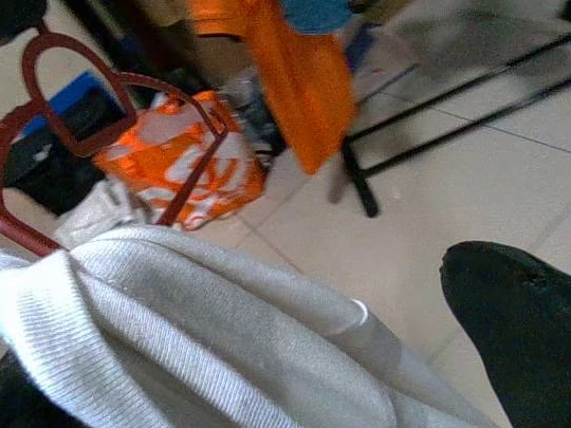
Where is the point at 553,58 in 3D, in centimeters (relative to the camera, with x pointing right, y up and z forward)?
(61.5, 35.7, 98.1)

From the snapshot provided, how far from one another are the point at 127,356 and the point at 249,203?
1.087m

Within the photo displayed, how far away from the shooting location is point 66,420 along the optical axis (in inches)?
2.48

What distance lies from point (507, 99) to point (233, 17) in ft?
2.240

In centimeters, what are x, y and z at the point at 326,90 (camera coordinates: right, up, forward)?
(8.2, 25.1, 86.8)

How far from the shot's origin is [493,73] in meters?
1.029

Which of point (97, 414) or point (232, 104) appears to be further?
point (232, 104)

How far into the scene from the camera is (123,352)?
69 mm

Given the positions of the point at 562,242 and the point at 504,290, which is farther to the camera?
the point at 562,242

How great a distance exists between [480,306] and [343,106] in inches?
34.89

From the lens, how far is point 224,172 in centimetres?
103.7

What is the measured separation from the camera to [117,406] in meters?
0.062

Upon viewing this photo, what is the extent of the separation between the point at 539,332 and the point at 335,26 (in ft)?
2.162

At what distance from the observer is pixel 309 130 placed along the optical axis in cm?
85.4

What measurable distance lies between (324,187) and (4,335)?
1.016 meters

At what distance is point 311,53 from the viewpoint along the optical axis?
2.680 feet

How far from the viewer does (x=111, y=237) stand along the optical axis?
87mm

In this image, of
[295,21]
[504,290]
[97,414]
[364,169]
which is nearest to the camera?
[97,414]

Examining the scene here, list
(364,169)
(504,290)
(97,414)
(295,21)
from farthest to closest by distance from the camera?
(364,169) > (295,21) > (504,290) > (97,414)

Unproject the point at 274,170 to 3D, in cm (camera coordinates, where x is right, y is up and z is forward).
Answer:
(-3.1, 12.0, 118.9)

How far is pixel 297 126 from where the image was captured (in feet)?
2.691

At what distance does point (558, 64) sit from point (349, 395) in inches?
43.74
